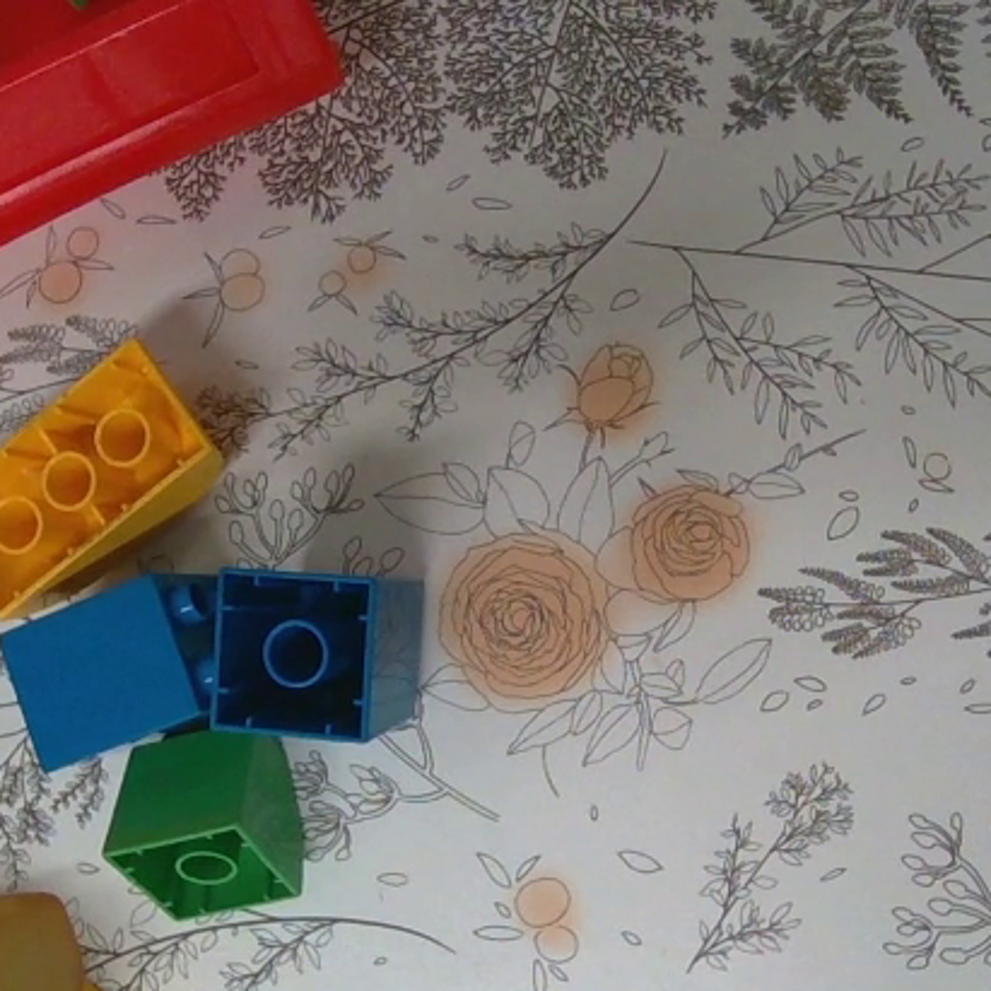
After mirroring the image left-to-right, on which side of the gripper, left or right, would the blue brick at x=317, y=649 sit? right
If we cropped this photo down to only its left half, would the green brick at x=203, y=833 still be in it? yes
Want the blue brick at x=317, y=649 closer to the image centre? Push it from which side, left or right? left
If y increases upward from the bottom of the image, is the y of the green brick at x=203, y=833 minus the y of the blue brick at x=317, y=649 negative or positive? negative
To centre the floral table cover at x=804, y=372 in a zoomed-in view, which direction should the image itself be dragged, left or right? left
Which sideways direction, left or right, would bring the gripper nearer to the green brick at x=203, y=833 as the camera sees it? left
